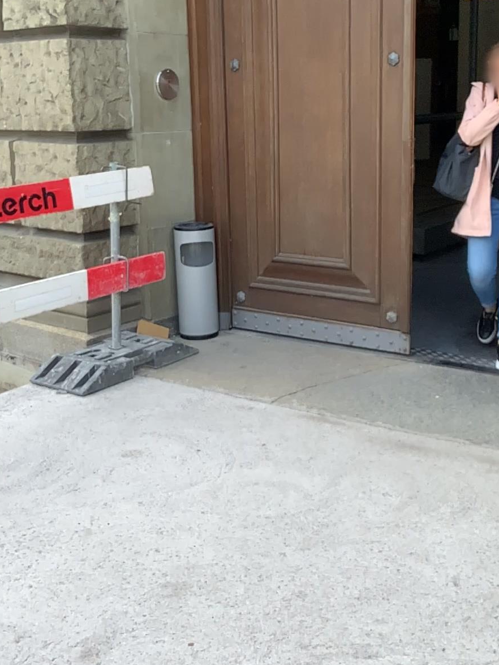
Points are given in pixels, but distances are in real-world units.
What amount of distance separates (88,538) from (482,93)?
9.15ft

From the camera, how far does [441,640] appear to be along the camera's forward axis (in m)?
2.39

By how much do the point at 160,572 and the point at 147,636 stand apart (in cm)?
29

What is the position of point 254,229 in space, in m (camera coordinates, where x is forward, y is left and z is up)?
(4.96, -0.03, 0.57)

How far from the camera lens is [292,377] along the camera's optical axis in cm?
431

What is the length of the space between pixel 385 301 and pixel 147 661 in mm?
2593

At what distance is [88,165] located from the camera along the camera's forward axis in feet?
15.1

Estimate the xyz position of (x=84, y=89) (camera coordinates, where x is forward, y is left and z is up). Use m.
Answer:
(4.53, 0.83, 1.23)

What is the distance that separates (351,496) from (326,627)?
2.37 ft

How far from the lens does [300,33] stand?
4500 millimetres

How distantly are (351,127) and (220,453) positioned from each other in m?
1.84

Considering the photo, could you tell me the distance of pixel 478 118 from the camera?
4305 millimetres

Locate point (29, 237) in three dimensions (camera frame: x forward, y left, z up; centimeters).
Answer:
(475, 115, 50)

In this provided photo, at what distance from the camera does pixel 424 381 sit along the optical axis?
13.7ft

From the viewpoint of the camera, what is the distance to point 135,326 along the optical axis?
487 centimetres

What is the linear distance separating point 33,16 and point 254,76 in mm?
1154

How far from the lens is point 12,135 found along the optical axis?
4.67 metres

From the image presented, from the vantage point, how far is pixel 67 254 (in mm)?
4748
